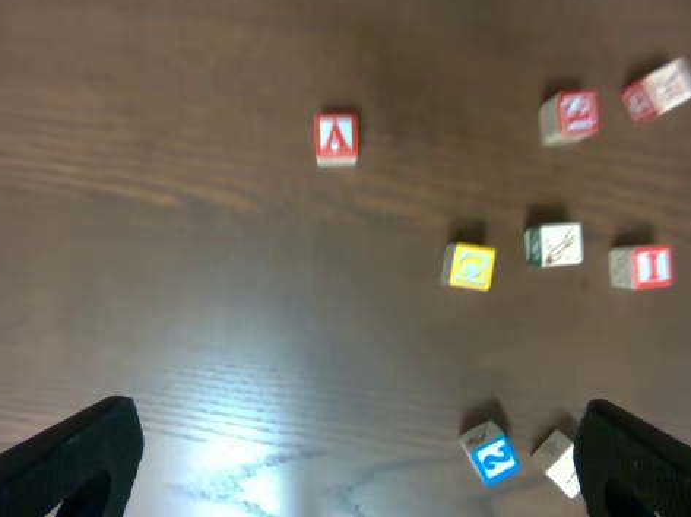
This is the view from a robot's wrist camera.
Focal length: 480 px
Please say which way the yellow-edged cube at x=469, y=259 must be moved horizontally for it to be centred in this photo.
left

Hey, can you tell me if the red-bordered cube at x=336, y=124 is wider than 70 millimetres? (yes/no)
no

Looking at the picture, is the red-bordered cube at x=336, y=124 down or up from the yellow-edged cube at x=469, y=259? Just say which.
up

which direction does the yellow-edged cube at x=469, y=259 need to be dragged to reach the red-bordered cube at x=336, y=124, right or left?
left

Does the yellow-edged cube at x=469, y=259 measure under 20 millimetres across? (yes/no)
no

